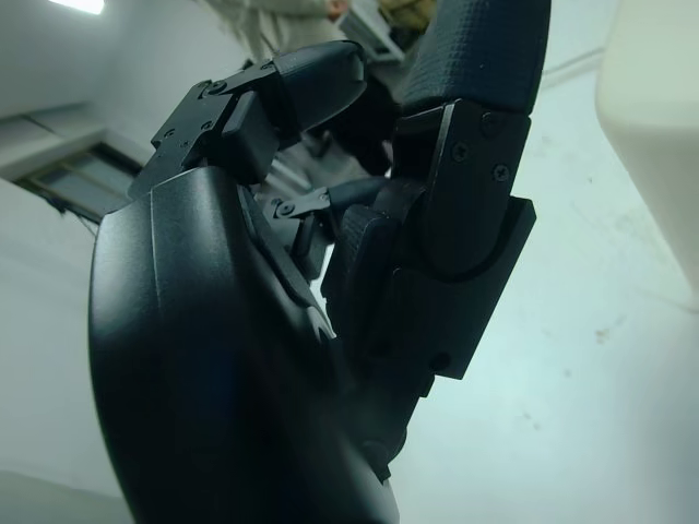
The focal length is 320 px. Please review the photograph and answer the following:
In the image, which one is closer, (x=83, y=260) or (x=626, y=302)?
(x=626, y=302)

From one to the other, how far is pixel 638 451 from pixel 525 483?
0.062 meters

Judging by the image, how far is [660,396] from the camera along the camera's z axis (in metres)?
0.161

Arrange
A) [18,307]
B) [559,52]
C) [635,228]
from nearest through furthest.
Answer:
[635,228]
[559,52]
[18,307]

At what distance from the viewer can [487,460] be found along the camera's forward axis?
0.209 meters

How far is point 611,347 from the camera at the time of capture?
0.615ft

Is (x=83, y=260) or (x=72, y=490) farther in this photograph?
(x=83, y=260)

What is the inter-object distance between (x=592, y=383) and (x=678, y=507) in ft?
0.212

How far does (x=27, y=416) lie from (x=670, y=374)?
234.9 cm

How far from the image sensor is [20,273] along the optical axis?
209.3cm

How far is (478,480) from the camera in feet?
0.678

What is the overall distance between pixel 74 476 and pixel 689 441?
2238 mm

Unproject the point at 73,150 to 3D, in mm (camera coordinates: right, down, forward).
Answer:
(-2848, -1102, 3422)

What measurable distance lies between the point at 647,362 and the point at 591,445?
5.4 cm

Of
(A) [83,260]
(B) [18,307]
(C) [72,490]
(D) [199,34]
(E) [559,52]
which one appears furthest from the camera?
(D) [199,34]

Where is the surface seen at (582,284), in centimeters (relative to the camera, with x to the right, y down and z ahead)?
(16.0, 2.0, 21.5)

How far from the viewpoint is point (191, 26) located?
3113mm

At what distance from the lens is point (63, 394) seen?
1.765 meters

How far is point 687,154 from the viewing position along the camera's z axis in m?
0.083

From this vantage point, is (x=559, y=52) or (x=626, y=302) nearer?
(x=626, y=302)

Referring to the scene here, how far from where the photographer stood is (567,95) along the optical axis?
0.298 meters

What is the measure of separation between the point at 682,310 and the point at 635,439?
0.240ft

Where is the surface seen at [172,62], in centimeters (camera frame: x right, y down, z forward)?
(-173.8, -196.3, 331.9)
